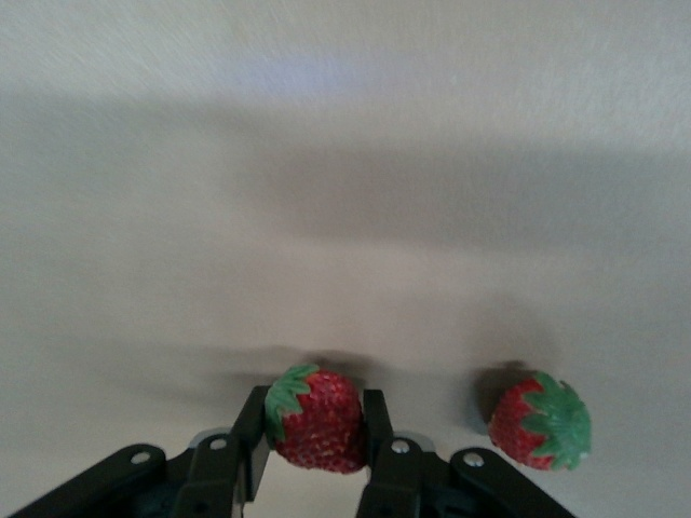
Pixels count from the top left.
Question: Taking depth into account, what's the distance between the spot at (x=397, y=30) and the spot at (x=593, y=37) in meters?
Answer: Somewhere around 0.057m.

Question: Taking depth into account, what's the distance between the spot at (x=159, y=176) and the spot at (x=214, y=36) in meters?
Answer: Somewhere around 0.046m.

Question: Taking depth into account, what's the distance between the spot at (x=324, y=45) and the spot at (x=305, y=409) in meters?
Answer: Somewhere around 0.111m.

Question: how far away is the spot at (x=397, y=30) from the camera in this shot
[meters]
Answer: About 0.120m from the camera.

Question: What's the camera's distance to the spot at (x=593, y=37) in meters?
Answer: The camera is 0.120m from the spot at (x=593, y=37).

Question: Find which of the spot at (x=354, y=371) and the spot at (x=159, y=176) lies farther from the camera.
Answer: Farther: the spot at (x=354, y=371)

